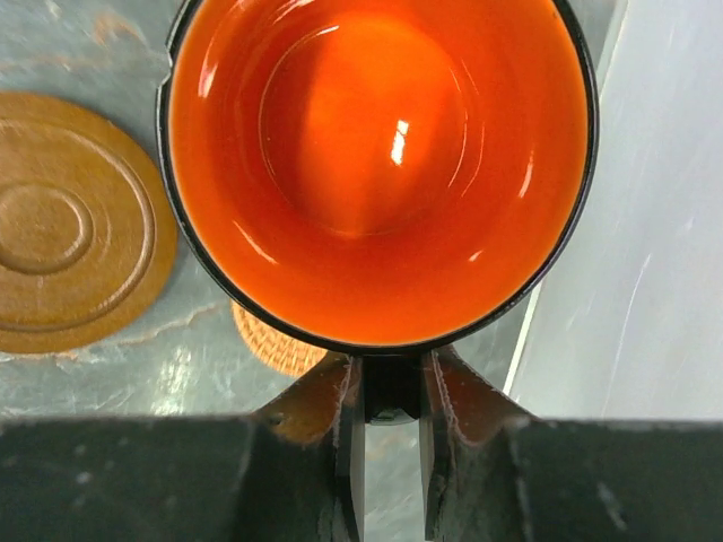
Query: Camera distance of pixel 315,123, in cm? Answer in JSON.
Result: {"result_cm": 13.4}
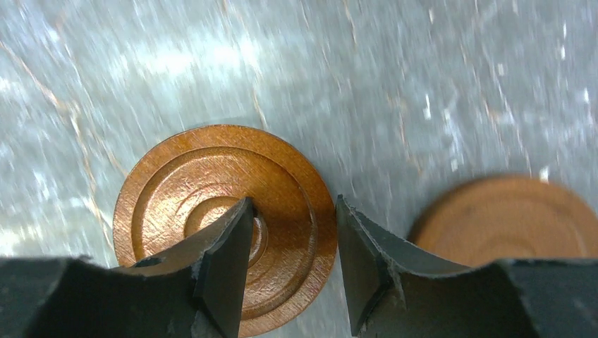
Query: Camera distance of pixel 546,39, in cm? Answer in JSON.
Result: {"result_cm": 15.3}
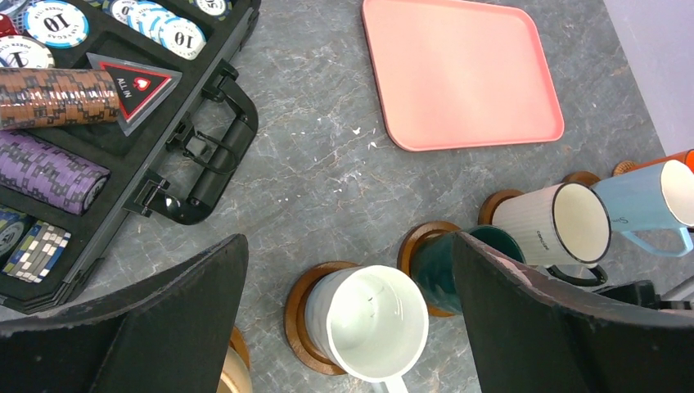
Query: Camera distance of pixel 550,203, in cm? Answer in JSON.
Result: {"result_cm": 36.8}
